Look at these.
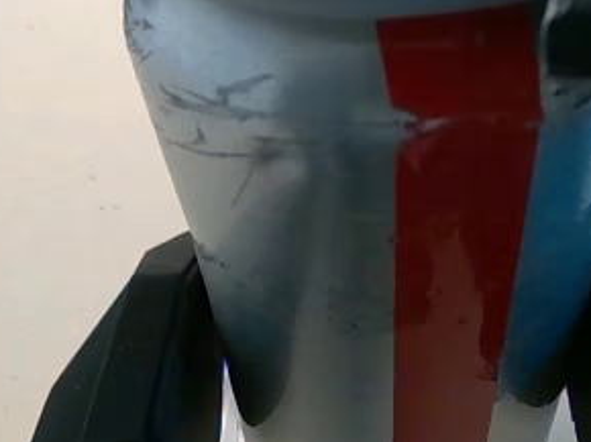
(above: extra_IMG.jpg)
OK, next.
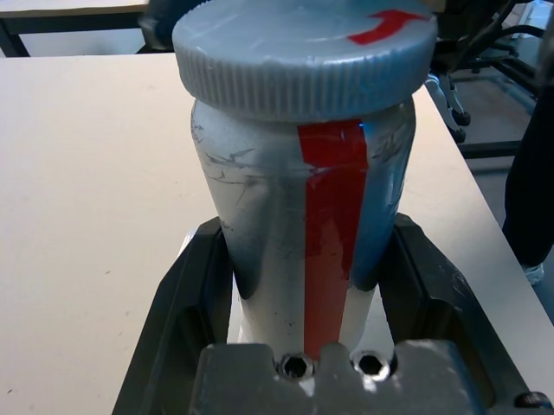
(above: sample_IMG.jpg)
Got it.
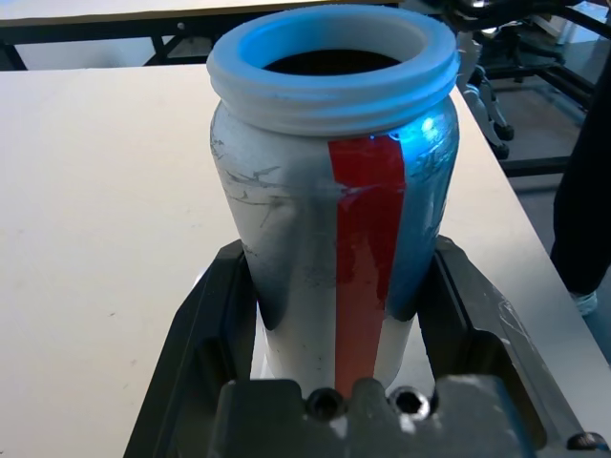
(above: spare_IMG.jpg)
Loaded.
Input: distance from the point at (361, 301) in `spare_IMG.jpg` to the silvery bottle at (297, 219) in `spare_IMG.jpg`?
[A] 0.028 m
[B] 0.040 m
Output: [A]
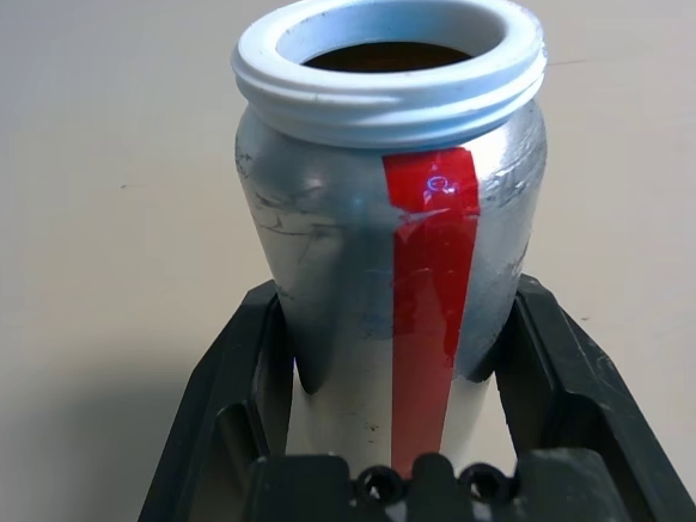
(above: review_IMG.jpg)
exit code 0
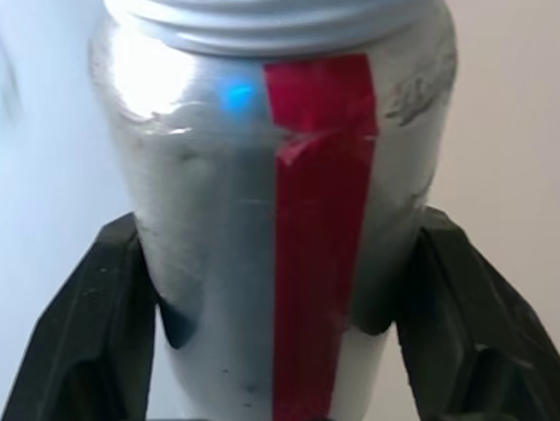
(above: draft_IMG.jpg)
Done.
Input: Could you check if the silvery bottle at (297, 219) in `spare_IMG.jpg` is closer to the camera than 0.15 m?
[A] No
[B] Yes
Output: [B]
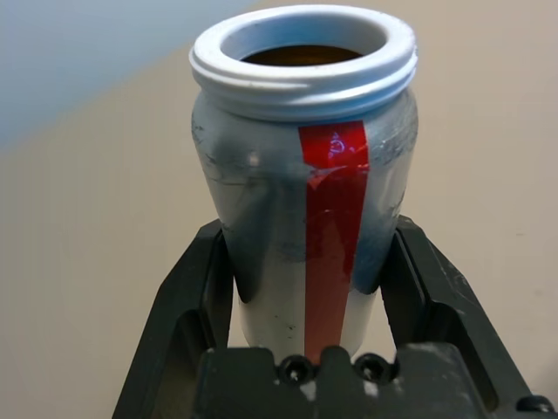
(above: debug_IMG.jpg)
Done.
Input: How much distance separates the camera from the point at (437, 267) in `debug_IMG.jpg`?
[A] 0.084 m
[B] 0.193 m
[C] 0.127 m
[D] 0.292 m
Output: [A]
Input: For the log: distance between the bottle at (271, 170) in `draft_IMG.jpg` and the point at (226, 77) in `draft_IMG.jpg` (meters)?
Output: 0.012 m
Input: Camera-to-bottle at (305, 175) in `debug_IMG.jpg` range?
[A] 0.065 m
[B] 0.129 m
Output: [A]
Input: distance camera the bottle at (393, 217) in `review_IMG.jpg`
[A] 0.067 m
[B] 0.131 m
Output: [A]
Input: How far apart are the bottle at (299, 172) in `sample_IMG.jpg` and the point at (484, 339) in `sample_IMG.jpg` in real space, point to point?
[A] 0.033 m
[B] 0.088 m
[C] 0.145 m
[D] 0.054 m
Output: [D]
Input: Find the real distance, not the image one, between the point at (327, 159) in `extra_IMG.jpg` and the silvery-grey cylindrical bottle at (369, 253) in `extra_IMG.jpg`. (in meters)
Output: 0.012 m
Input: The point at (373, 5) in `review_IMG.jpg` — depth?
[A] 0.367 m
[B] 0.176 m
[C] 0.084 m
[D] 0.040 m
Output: [C]
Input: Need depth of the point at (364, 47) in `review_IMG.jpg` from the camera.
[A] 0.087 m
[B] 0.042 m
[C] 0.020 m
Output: [A]
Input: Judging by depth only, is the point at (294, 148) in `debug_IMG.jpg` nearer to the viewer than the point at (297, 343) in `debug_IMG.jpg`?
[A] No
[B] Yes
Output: [B]
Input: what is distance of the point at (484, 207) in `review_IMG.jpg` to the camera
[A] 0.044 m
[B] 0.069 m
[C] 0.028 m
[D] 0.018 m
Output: [B]
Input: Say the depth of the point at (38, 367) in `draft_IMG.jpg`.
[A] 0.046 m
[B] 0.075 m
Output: [B]
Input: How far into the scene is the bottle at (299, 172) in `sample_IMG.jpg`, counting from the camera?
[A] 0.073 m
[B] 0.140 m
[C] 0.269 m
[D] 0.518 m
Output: [A]
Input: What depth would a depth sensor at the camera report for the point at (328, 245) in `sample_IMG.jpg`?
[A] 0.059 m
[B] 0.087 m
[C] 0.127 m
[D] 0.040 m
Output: [B]
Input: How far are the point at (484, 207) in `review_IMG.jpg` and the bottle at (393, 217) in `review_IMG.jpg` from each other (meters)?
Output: 0.014 m
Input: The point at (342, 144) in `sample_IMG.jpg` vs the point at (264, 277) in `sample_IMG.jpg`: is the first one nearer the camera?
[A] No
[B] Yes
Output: [B]
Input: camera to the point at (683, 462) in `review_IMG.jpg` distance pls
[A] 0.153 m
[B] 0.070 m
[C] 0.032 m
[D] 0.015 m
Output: [A]
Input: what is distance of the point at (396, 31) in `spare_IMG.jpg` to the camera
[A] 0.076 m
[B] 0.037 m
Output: [A]
